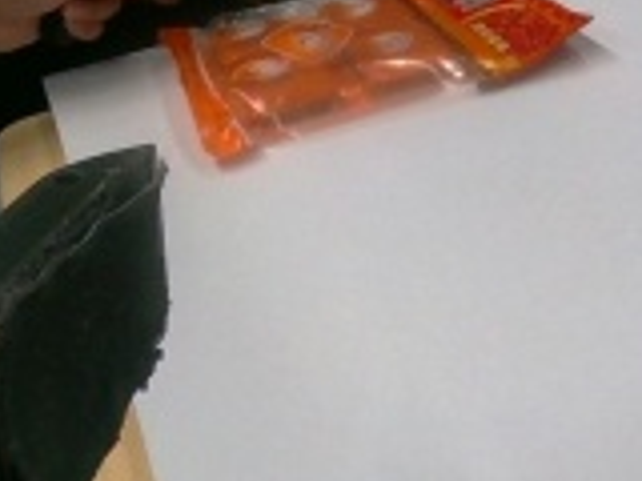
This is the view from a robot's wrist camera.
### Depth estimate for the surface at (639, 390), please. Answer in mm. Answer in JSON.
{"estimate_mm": 329}

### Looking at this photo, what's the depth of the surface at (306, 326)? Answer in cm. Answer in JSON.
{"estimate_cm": 39.1}

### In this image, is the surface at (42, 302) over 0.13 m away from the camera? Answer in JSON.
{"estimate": false}

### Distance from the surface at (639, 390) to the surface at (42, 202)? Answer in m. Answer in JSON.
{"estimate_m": 0.291}

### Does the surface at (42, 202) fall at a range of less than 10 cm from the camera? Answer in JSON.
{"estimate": true}

